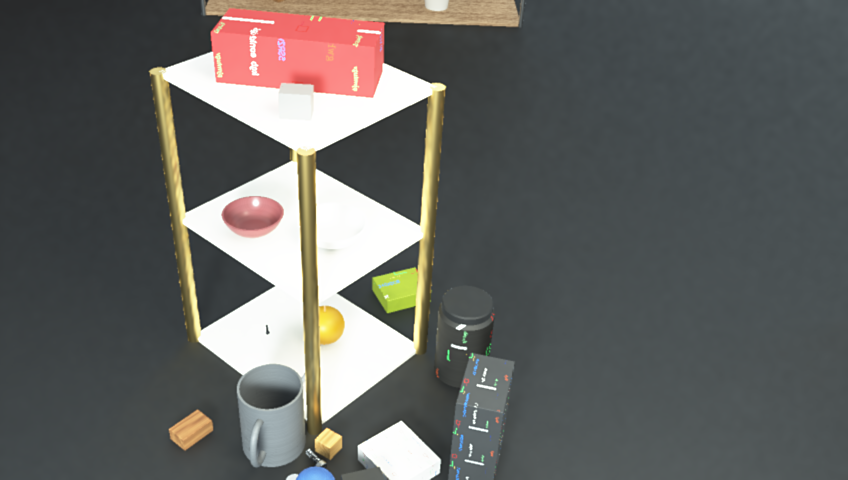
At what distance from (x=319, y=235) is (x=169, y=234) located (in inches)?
19.66

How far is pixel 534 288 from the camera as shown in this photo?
5.170 feet

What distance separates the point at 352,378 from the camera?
1.367 metres

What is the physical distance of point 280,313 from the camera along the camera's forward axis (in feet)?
4.851

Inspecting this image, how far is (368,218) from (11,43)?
1.424 meters

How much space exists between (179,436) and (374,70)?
0.570 meters

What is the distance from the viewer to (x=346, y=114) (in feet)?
3.572

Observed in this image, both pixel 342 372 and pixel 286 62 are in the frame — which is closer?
pixel 286 62

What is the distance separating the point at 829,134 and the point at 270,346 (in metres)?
1.426

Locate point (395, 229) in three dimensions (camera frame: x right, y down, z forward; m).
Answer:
(-0.041, -0.015, 1.294)

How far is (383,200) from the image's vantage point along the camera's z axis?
177.5cm

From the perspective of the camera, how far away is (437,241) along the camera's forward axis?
5.490 ft

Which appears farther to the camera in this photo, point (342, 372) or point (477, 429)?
point (342, 372)

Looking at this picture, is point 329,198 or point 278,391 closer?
point 278,391

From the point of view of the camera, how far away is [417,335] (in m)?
1.404

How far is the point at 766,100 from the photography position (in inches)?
87.24

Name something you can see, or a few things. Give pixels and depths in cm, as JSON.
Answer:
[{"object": "mug", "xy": [271, 426], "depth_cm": 118.5}, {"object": "bowl", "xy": [252, 216], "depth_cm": 129.2}]

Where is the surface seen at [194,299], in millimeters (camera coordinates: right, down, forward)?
(-352, 91, 1377)
